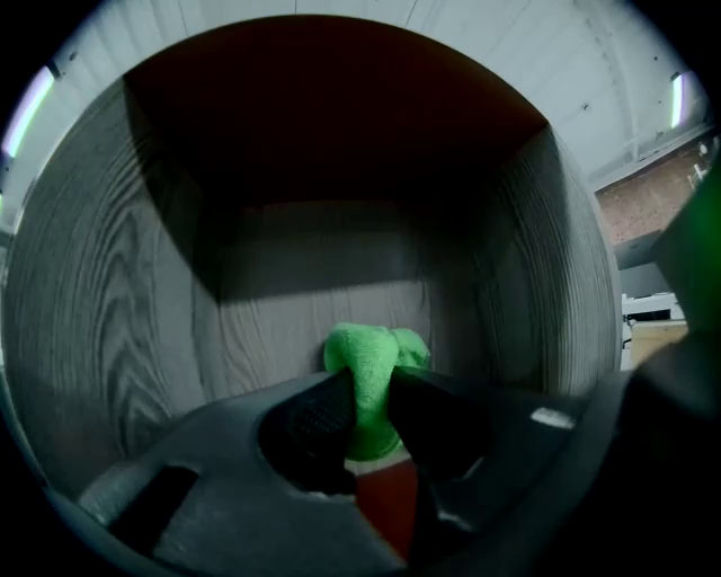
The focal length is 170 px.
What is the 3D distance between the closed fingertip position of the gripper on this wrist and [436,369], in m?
0.074

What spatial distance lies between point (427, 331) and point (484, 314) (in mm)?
69

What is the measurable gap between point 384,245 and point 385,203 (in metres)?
0.047

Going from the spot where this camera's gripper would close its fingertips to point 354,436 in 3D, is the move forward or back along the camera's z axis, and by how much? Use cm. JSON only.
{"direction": "back", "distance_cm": 2.0}

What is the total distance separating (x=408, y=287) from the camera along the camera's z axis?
5.98 inches

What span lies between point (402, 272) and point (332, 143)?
115 mm

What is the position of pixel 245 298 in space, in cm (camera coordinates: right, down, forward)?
(-9.4, 0.9, 11.8)

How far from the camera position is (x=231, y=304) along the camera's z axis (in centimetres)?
11.4

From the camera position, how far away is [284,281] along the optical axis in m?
0.128

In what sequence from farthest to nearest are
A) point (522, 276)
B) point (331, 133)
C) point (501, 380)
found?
point (501, 380) → point (522, 276) → point (331, 133)

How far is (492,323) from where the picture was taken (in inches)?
5.75

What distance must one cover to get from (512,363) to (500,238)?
0.118 metres

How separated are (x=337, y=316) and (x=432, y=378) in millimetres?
82

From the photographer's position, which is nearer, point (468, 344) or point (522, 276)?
point (522, 276)

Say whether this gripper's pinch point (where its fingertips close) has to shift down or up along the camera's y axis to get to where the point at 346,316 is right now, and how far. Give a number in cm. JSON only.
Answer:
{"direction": "up", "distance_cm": 3.0}

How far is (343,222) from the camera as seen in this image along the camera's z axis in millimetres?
147

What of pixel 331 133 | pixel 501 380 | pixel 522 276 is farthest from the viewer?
pixel 501 380

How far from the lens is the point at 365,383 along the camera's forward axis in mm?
89

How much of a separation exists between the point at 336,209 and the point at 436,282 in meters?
0.119

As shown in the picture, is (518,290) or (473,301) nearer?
(518,290)

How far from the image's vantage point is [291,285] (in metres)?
0.128

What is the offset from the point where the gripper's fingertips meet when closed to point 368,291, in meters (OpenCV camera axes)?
(-0.004, -0.049, 0.033)

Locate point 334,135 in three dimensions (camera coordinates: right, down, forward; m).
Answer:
(-0.018, -0.091, 0.082)

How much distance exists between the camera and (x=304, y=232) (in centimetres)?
13.7

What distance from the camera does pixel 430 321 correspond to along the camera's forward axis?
0.152 m

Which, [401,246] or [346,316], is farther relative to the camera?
[401,246]

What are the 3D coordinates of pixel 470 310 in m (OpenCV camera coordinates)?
(0.113, 0.026, 0.164)
